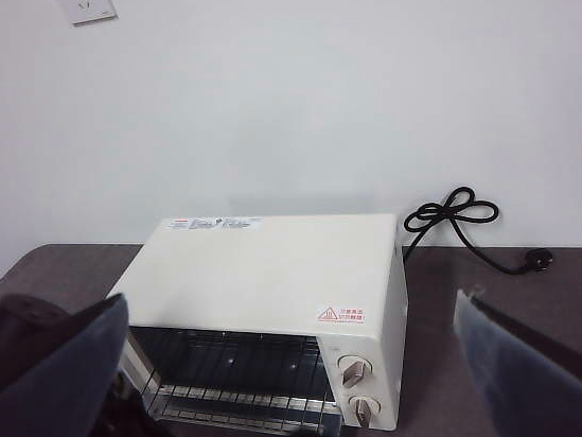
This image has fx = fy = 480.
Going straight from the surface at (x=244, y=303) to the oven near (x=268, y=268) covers 2.4 in.
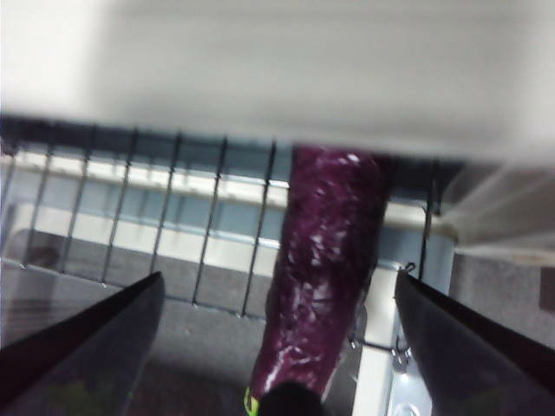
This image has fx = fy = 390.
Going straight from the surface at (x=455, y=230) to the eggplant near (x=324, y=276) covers 4.5 in.
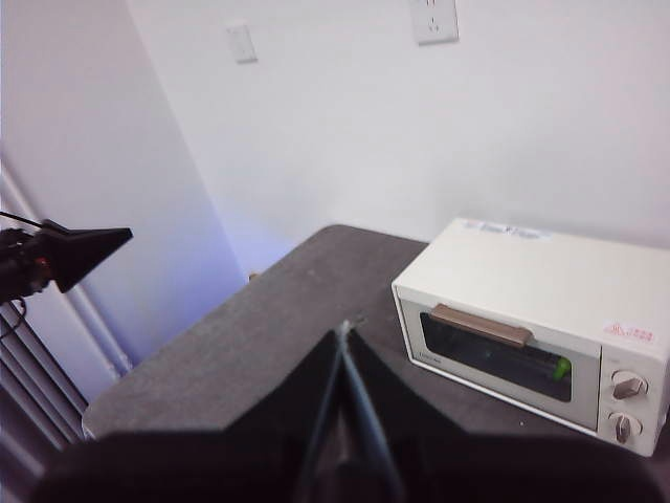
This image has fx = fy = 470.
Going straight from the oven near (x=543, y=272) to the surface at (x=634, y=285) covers 4.2 in.
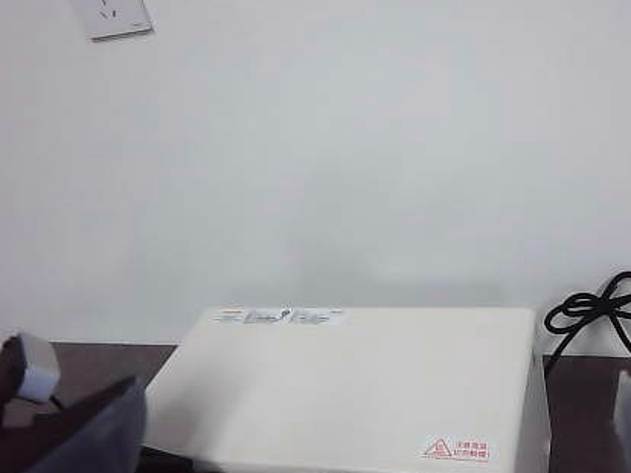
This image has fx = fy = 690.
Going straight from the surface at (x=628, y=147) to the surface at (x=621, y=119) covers 1.2 in.
